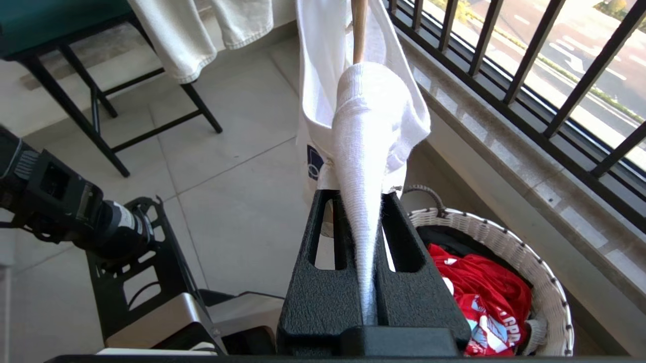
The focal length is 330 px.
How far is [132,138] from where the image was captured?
1.39 m

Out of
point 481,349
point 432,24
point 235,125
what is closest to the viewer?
point 481,349

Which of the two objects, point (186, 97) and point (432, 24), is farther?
point (186, 97)

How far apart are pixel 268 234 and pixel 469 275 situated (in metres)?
0.66

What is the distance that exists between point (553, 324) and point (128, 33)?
1610mm

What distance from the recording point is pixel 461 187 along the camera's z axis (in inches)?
41.20

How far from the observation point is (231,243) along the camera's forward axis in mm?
1077

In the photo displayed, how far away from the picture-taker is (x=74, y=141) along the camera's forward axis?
4.733 ft

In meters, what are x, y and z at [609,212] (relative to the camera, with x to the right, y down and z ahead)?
(0.615, 0.065, 0.702)

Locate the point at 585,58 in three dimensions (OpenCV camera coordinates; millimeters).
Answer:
(529, -252, 660)

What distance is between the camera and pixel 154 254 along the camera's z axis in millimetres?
597

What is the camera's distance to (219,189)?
3.927 ft

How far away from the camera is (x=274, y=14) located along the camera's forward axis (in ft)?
5.01

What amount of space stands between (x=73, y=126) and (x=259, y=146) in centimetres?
91.4

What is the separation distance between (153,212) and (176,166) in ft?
2.31

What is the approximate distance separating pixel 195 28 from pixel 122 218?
0.55 meters

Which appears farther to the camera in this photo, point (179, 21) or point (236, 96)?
point (236, 96)

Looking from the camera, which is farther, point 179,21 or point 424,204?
point 424,204

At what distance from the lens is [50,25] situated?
2.800 feet

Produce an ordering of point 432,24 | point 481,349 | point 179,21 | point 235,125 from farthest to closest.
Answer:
point 235,125 → point 432,24 → point 179,21 → point 481,349

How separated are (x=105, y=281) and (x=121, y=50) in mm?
1102

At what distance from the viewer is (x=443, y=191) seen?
3.504ft

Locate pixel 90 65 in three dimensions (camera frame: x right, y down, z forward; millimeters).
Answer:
(-926, -463, 1277)
